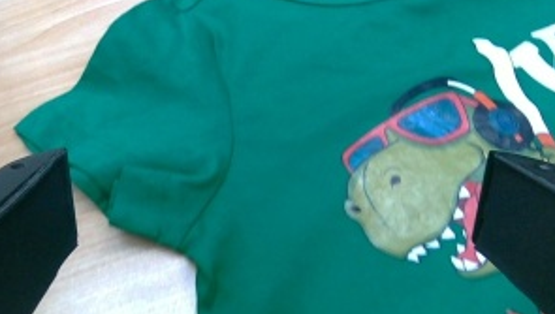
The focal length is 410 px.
- the green T-shirt near (290, 100) distance to camera (inches): 8.5
- the surface at (465, 42) observed depth (inches): 9.7
- depth of the surface at (189, 284) (inches): 6.4
- distance from camera to the surface at (450, 59) (inches): 9.3
